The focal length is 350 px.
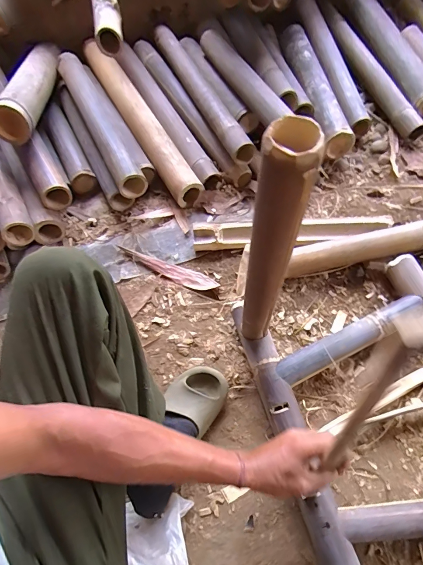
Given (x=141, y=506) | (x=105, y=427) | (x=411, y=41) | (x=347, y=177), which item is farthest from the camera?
(x=411, y=41)

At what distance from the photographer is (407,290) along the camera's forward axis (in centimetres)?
72.9

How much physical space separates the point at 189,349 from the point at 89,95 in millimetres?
718

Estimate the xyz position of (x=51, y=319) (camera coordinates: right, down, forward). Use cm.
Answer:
(-17.8, 4.6, 39.4)

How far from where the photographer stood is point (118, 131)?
34.07 inches

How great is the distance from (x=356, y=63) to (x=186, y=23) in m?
0.532

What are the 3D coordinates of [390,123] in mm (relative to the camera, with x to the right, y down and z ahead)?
(486, -416, 1003)

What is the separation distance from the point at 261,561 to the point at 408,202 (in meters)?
0.848

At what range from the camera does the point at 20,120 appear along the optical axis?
82.2 centimetres

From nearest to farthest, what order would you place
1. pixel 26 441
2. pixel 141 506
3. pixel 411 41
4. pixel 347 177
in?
pixel 26 441 → pixel 141 506 → pixel 347 177 → pixel 411 41

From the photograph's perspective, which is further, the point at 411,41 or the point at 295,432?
the point at 411,41

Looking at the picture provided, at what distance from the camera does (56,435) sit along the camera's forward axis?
321 millimetres

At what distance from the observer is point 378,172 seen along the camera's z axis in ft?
3.082

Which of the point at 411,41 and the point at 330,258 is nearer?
the point at 330,258

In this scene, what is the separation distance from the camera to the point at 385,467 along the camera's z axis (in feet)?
1.939

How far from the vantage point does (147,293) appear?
824mm

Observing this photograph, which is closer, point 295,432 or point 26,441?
point 26,441

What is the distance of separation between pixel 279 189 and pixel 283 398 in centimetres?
41.2

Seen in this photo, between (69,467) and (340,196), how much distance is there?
2.759ft

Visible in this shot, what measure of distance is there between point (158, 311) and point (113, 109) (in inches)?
21.77

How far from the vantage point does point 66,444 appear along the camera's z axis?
32.4cm

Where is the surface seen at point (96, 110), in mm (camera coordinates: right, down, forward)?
(-273, -397, 910)

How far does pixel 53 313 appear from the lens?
394 mm
